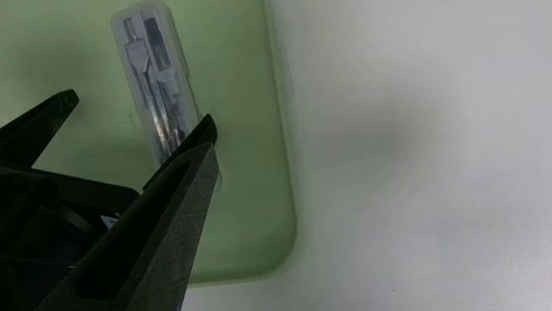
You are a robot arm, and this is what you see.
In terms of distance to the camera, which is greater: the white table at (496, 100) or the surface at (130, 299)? white table at (496, 100)
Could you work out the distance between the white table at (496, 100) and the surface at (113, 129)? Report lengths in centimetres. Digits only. 24.7
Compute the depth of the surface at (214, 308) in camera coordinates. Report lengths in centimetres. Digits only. 30.5
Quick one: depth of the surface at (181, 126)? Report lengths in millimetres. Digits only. 301
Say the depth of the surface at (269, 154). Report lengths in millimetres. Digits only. 295
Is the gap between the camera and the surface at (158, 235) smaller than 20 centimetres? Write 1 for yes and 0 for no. 1
